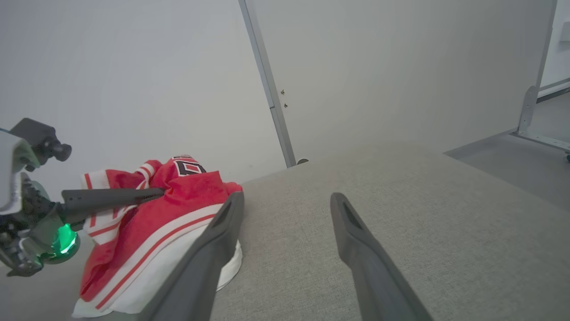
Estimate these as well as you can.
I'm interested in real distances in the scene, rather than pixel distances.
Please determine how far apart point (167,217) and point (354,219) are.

about 21.1 centimetres

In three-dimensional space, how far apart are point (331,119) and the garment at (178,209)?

about 56.3 centimetres

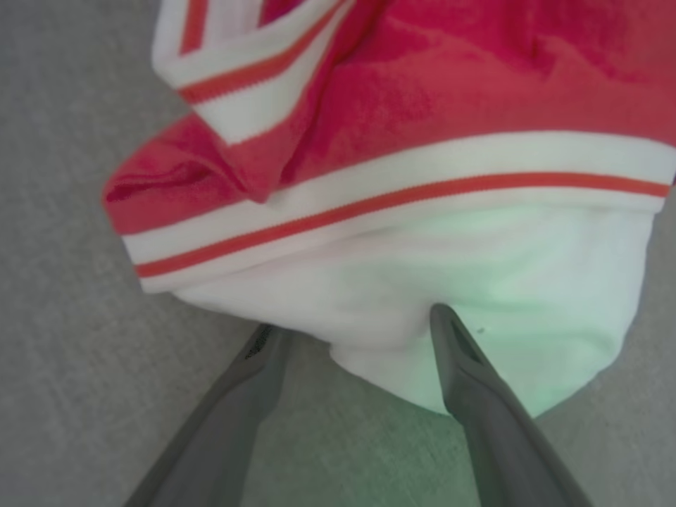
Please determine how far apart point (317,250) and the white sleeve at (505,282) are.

about 4.9 centimetres

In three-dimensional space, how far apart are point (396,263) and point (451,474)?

about 8.3 centimetres

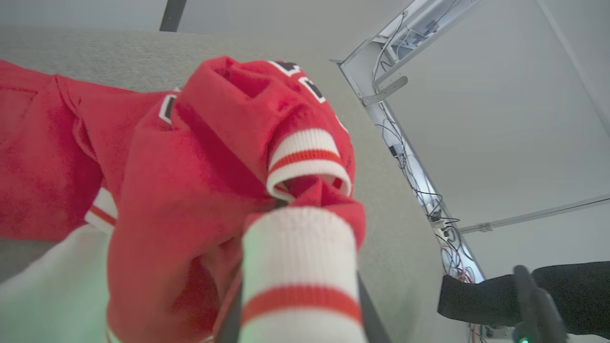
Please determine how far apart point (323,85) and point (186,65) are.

about 23.4 centimetres

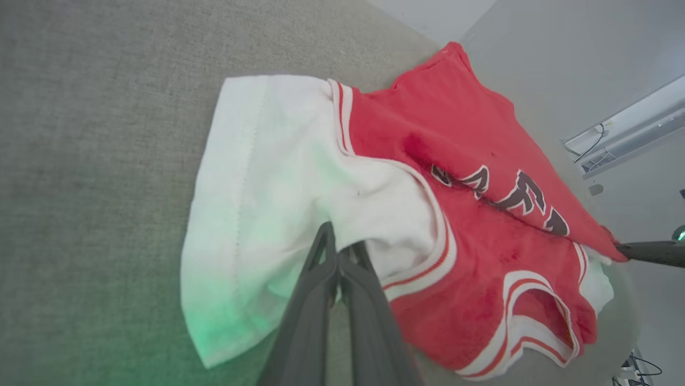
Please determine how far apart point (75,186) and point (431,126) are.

about 20.1 centimetres

